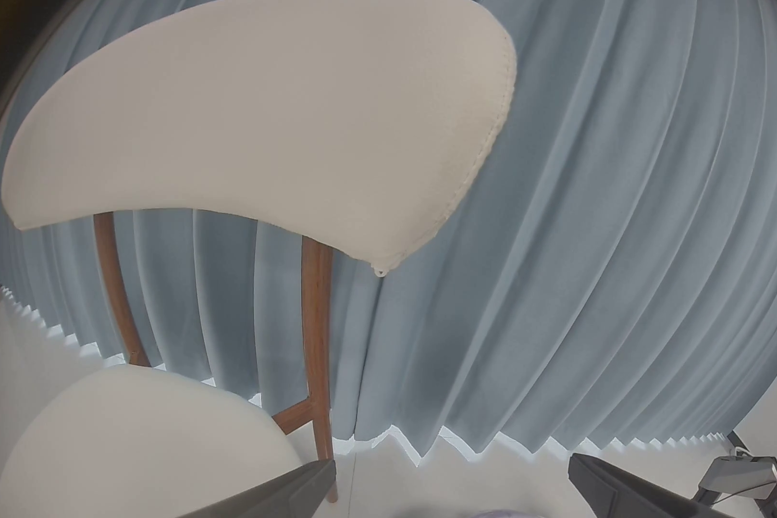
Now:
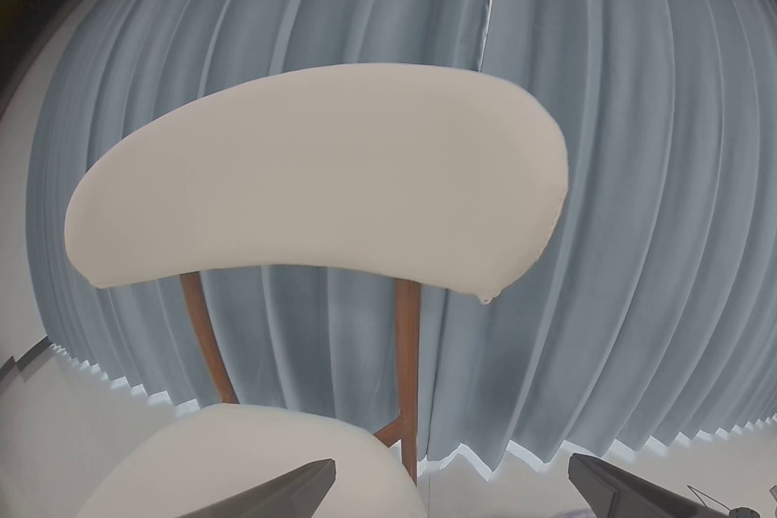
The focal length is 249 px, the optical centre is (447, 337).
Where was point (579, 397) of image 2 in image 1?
[517, 392]
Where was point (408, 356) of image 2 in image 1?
[315, 330]
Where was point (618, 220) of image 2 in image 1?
[587, 215]
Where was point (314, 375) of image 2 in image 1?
[240, 338]
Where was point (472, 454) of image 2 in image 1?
[402, 437]
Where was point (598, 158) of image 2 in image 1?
[579, 147]
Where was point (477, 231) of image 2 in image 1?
[370, 168]
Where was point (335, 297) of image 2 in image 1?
[263, 252]
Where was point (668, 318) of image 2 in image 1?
[621, 326]
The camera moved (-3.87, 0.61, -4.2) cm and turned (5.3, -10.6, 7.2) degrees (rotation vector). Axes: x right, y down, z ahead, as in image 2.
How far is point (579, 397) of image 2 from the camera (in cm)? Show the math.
In image 1: (517, 392)
Lens distortion: too large to triangulate
Estimated depth ≈ 58.0 cm
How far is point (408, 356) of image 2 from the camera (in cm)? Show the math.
In image 1: (315, 330)
Lens distortion: too large to triangulate
Estimated depth ≈ 28.9 cm
